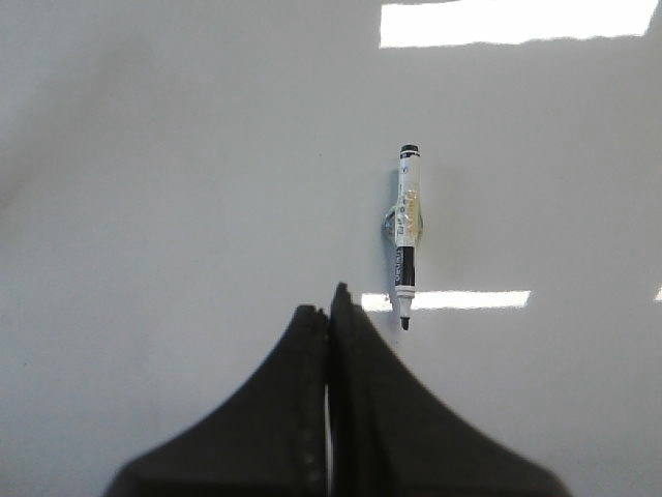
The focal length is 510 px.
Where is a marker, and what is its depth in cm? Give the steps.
Pixel: (408, 209)
Opposite edges: (407, 145), (407, 328)
Apparent span = 328 - 145 = 183 px
Actual span ≈ 13.4 cm
Depth = focal length * actual span / apparent span = 510 * 13.4 / 183 = 37.3 cm
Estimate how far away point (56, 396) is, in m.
0.354
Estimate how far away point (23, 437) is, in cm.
34.7
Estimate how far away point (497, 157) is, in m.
0.404
